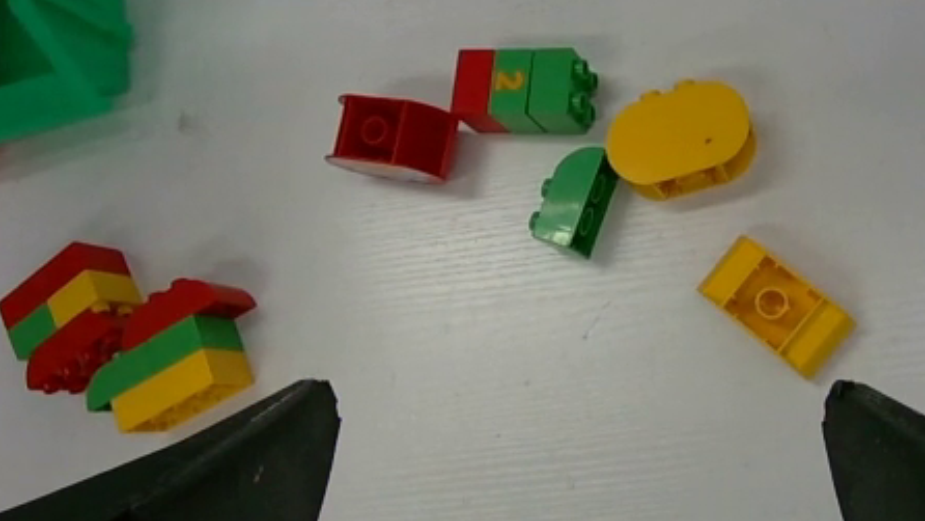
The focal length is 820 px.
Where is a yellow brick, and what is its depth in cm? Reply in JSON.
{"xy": [96, 289], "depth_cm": 43.6}
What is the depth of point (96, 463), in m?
0.46
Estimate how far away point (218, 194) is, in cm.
45.6
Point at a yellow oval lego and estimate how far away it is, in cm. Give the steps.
Pixel: (681, 142)
Edge pixels: (611, 160), (750, 118)
Size in pixels = √((750 − 611)² + (160 − 118)²) = 145 px
Real size ≈ 6.1 cm
Depth = focal length × real size / size in pixels = 820 × 6.1 / 145 = 34.5 cm
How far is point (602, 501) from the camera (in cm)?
36.9
